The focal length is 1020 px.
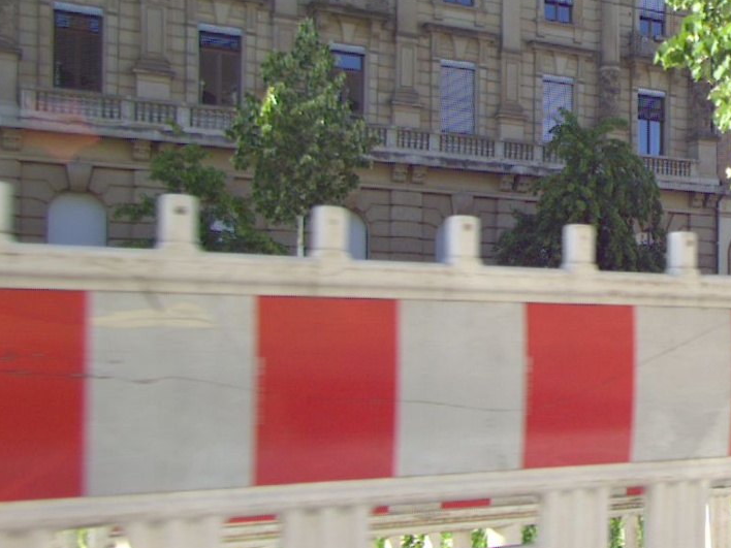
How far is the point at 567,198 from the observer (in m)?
25.4

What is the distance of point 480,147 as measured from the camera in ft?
98.7

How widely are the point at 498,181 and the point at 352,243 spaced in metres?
4.70

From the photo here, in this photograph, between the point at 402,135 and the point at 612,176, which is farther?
the point at 402,135

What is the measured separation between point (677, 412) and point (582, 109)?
31402 millimetres

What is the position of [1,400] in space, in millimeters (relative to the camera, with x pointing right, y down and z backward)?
(-6572, 2317, -20938)

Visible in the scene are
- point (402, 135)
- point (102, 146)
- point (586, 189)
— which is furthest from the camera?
point (402, 135)

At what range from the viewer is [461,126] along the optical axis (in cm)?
2980

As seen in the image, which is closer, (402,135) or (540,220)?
(540,220)

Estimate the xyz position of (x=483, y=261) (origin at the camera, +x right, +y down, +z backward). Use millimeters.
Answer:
(3529, -355, -30584)

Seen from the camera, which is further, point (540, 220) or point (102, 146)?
point (102, 146)

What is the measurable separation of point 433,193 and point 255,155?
16160 millimetres

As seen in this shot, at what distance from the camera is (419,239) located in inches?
1181

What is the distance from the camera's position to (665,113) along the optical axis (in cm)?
3276

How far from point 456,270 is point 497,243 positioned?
4.78 ft

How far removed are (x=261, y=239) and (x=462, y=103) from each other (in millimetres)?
9338

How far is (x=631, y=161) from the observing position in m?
26.3

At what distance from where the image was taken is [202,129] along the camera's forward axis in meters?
27.7

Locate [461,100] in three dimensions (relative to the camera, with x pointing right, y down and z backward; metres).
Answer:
(2.91, -5.01, -30.94)

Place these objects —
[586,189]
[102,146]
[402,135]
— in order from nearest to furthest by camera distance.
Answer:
[586,189]
[102,146]
[402,135]

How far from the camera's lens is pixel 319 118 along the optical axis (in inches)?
543

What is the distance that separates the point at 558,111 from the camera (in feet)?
104

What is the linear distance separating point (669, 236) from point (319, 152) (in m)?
21.4
